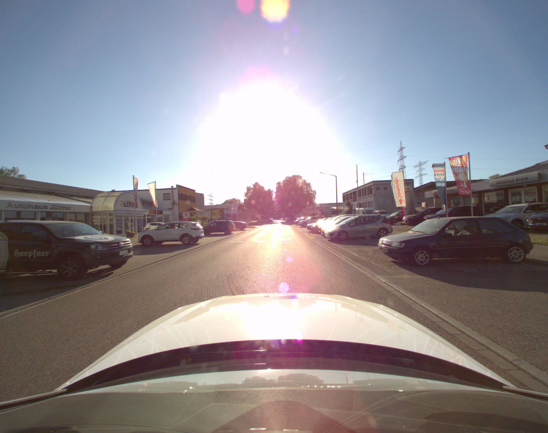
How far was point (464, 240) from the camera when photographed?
570cm

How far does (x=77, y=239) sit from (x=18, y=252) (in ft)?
5.34

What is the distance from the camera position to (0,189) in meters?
18.9

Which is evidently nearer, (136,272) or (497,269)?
(497,269)

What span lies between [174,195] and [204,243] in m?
30.2

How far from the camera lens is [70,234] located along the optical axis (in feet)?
25.8

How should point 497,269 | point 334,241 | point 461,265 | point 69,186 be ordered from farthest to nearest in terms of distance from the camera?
point 69,186 > point 334,241 > point 461,265 > point 497,269

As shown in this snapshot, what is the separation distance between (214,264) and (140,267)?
2967 mm

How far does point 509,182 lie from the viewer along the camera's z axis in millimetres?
15042

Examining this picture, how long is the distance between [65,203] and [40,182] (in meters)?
15.8

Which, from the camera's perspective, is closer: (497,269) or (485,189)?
(497,269)

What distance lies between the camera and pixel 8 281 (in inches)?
234

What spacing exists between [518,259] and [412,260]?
2.81 m

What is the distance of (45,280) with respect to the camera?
6.23m

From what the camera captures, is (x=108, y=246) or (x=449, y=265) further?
(x=108, y=246)

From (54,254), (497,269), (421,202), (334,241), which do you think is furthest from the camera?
(421,202)

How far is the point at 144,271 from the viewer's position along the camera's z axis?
6970mm

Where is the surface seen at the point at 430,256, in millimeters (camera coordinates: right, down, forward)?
(4280, 1130, 5753)

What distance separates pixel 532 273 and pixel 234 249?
9.96m

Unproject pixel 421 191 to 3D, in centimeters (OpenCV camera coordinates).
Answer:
(2737, -446, 3919)

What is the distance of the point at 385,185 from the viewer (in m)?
39.6

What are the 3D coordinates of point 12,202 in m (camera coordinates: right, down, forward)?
(-19.20, -0.91, 14.82)

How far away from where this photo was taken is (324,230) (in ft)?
51.0
